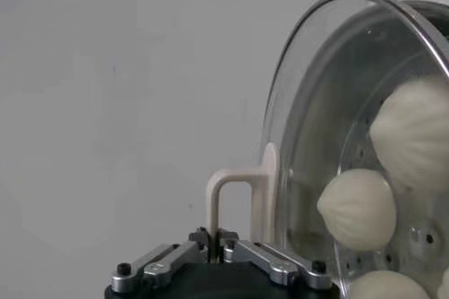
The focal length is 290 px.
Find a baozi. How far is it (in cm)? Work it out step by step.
Location: (357, 209)
Opposite edges: (342, 173), (378, 249)
Span in pixels = sqrt((378 - 342)^2 + (249 - 173)^2) = 84 px
Physical span: about 7.1 cm
Depth = focal length * physical span / span in pixels = 290 * 7.1 / 84 = 24.5 cm
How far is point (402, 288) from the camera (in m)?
0.211
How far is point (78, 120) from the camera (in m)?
0.499
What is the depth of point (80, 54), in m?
0.484
